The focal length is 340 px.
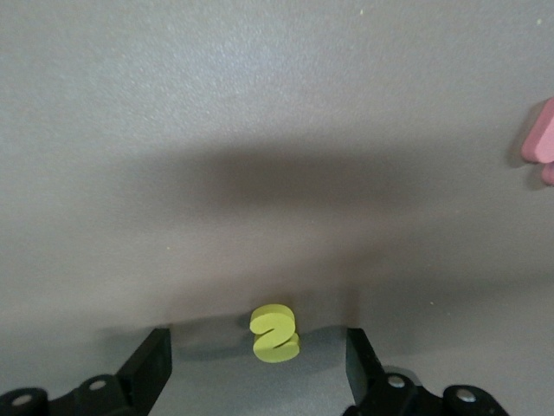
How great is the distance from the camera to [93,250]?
0.448 feet

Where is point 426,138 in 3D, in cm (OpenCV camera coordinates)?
(5.7, -2.9, 13.0)

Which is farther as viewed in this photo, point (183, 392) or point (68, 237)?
point (183, 392)

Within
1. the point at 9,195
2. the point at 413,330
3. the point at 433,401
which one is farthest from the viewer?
the point at 413,330

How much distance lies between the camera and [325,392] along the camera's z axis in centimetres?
15.8

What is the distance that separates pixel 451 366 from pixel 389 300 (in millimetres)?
48

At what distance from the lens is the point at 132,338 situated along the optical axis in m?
0.147

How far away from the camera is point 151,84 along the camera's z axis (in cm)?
12.1

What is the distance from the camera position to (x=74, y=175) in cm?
12.9

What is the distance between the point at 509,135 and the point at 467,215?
35 mm

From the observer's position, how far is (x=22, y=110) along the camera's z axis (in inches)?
4.81

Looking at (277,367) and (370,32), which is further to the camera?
(277,367)

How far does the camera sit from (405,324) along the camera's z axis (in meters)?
0.150

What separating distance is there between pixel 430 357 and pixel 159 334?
123 mm

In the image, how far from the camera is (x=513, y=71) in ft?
0.408

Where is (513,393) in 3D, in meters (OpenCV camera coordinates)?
(0.113, 0.088, 0.161)

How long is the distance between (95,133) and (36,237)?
5.0cm

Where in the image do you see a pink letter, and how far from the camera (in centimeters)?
(540, 146), 12.6 centimeters
